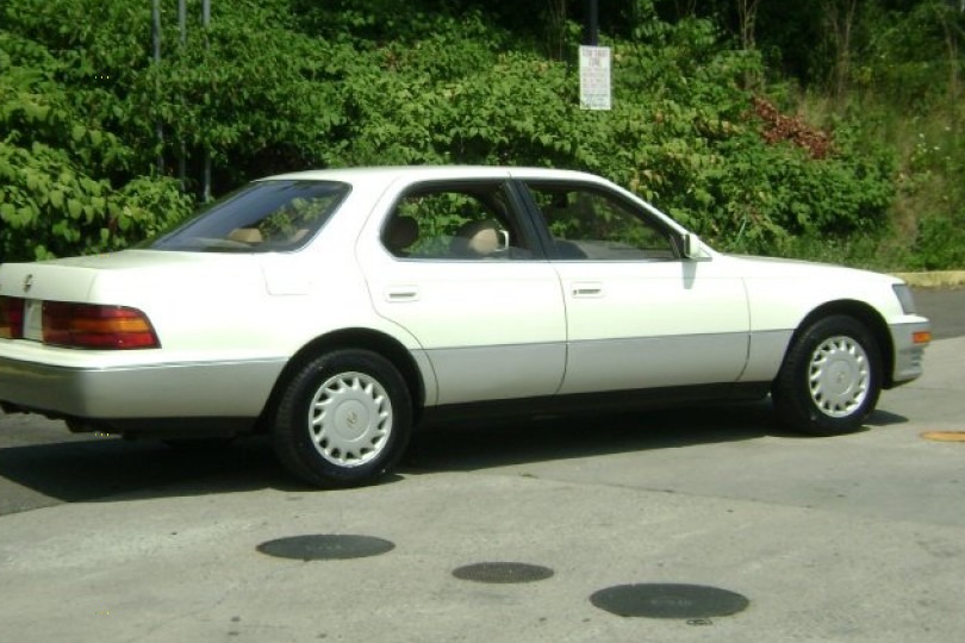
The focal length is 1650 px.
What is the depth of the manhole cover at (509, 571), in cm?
623.8
